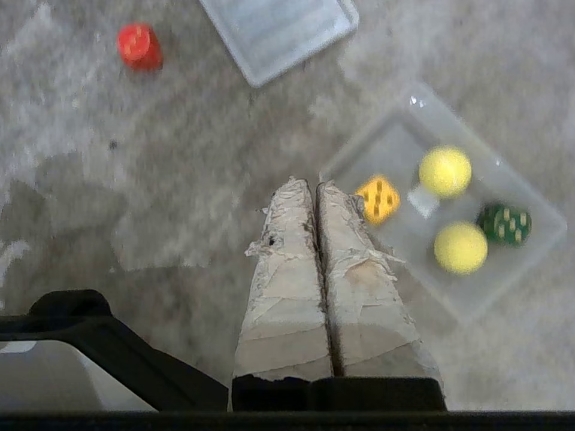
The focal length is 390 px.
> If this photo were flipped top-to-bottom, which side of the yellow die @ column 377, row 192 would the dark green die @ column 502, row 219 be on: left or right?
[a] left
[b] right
b
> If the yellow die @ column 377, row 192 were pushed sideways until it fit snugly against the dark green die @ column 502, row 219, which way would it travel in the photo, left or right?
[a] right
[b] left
a
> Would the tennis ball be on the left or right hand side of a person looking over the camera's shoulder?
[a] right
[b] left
a
